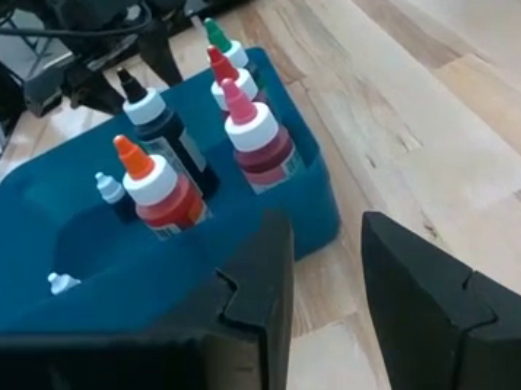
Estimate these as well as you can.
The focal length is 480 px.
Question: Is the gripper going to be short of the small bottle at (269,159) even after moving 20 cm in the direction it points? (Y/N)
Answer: N.

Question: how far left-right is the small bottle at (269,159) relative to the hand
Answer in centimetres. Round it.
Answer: Something like 2 cm left.

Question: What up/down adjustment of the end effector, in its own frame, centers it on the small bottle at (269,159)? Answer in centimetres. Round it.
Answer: Move 4 cm down.

